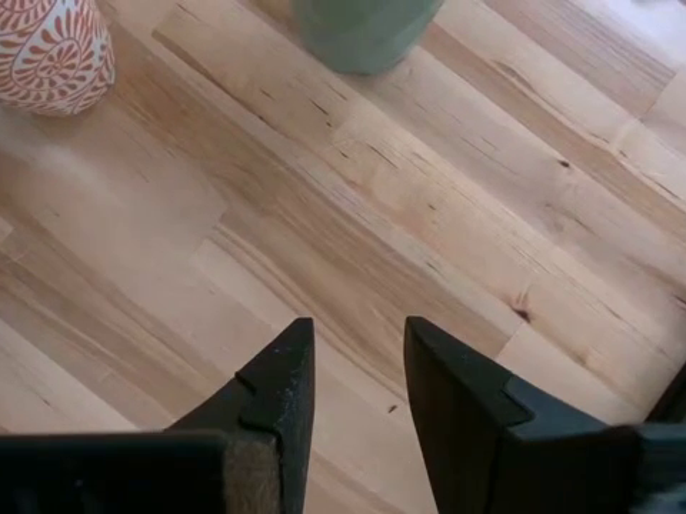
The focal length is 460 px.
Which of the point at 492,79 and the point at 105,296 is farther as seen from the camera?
the point at 492,79

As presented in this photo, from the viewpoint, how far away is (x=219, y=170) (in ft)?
0.848

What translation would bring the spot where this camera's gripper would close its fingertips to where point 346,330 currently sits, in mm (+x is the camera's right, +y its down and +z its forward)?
(-4, 22, 150)

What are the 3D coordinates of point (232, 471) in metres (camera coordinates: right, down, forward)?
(-0.009, 0.017, 0.037)

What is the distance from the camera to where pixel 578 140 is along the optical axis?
273 mm

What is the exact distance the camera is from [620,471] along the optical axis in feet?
0.139

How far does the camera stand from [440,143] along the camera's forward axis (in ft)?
0.878

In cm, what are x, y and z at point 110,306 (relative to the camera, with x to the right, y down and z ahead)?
(-12.9, 2.7, 25.1)

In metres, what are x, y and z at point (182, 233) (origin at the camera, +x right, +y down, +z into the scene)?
(-0.090, -0.013, 0.255)

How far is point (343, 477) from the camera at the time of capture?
25.6 centimetres

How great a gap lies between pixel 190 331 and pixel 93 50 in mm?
151

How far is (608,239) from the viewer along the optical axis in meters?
0.272

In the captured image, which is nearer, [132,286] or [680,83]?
[132,286]

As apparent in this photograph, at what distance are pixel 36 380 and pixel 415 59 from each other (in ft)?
0.913

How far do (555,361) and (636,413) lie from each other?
55 mm

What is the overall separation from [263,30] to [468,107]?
0.125m

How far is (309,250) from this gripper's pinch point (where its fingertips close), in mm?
154

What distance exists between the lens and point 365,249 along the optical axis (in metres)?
0.262

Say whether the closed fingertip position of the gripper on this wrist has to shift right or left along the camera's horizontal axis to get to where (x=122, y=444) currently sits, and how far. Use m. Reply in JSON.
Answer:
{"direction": "left", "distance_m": 0.022}

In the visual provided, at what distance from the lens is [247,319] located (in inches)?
10.07

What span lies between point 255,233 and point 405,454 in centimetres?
14.8

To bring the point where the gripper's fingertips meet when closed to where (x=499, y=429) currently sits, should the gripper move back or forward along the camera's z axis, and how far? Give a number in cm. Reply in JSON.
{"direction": "back", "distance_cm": 4.7}

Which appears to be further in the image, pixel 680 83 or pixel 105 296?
pixel 680 83

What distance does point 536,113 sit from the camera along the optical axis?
0.272m

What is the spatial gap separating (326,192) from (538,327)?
0.464 feet
